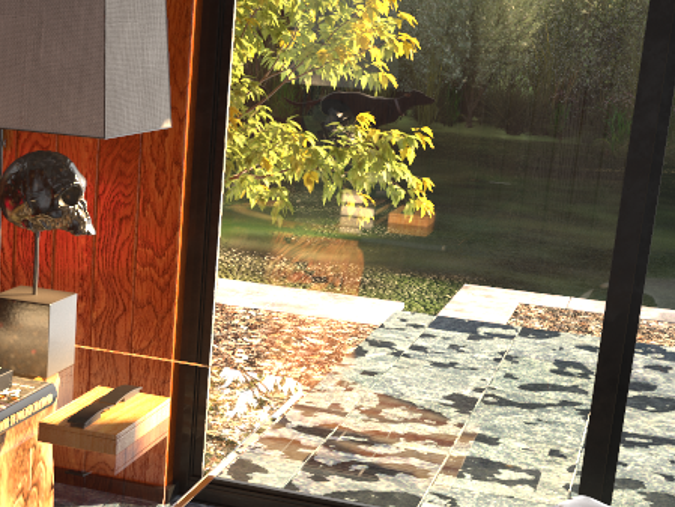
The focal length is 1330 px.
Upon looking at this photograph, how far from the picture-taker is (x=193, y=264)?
11.5 feet

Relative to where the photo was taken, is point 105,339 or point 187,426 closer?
point 187,426

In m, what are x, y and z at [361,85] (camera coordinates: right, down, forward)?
(0.05, -0.41, 3.34)

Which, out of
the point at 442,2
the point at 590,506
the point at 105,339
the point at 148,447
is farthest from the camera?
the point at 105,339

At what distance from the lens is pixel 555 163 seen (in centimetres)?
326

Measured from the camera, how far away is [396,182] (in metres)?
3.36

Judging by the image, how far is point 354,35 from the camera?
333cm

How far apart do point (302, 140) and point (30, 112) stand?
1239 millimetres

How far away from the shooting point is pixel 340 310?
11.3 feet

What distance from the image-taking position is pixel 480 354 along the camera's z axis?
3.37m

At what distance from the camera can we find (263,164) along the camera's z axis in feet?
11.3

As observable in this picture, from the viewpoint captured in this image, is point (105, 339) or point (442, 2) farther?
point (105, 339)

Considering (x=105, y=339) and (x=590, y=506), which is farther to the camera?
(x=105, y=339)

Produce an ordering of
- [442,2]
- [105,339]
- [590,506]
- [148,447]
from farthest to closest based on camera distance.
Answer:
[105,339]
[442,2]
[590,506]
[148,447]

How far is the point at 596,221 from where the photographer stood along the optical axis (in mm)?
3260

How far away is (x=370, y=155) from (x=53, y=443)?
152cm

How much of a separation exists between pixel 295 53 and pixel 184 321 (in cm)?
75

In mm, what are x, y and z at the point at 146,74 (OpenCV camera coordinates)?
(-340, -318, 2379)

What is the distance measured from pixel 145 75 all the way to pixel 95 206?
1.15 meters

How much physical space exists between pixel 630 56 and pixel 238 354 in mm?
1211

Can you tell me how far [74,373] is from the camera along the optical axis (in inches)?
96.4

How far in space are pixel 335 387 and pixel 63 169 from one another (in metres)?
1.30

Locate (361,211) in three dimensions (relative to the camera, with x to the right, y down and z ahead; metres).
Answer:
(0.06, -0.10, 3.39)
